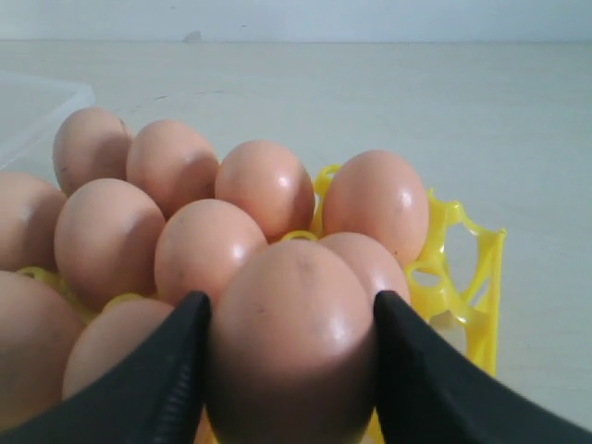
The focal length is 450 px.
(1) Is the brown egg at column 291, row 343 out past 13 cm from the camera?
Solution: nope
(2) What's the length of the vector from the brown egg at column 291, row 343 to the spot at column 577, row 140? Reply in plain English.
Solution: approx 29.6 cm
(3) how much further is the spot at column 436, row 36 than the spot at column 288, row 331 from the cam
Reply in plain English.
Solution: About 35.2 cm.
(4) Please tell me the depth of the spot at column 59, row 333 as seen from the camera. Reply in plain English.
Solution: About 13.7 cm.
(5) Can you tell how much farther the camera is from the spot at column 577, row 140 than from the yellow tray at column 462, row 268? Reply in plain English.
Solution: The spot at column 577, row 140 is 8.1 cm farther back.
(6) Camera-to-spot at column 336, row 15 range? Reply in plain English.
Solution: That's 44.5 cm.
